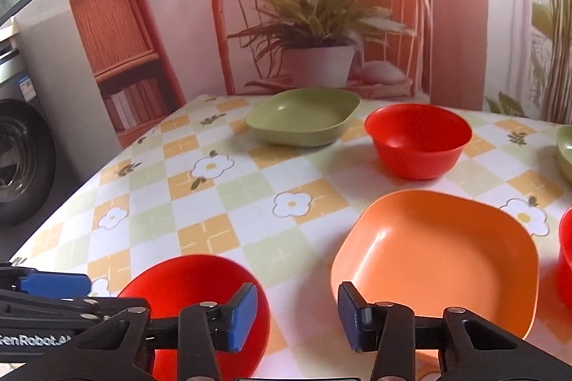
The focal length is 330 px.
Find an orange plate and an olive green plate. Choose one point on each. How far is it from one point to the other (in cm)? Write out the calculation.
Orange plate: pixel (426, 251), depth ≈ 25.6 cm
Olive green plate: pixel (310, 116), depth ≈ 48.0 cm
Offset across the image ≈ 19.9 cm
Depth offset = 48.0 - 25.6 = 22.4 cm
Total distance = √(offset across the image² + depth offset²) = √(19.9² + 22.4²) = 30.0 cm
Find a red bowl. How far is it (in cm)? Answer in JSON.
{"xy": [419, 141], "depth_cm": 37.4}
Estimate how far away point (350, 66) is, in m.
0.60
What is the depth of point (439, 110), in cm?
35.3
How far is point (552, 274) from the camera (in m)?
0.21
